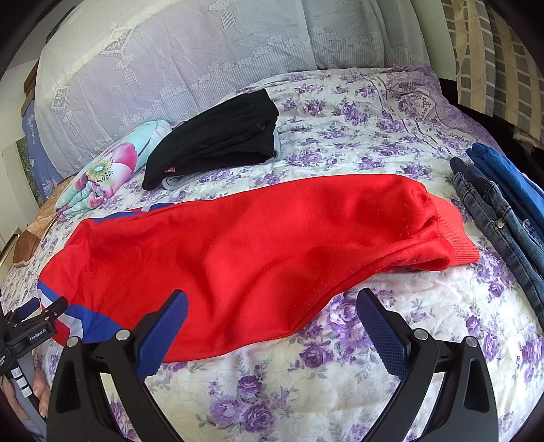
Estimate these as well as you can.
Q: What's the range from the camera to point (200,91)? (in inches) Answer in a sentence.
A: Looking through the camera, point (200,91) is about 23.7 in away.
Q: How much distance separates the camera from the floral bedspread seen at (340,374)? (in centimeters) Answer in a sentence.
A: The estimated depth of the floral bedspread seen at (340,374) from the camera is 10.0 cm.
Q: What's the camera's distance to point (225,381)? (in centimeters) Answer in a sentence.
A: From the viewpoint of this photo, point (225,381) is 11.0 cm away.
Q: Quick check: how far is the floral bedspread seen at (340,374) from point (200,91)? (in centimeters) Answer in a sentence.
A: The distance separating the floral bedspread seen at (340,374) and point (200,91) is roughly 83.9 cm.
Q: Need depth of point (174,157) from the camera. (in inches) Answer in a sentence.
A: The camera is separated from point (174,157) by 13.4 in.
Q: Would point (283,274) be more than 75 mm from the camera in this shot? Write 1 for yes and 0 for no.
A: 1
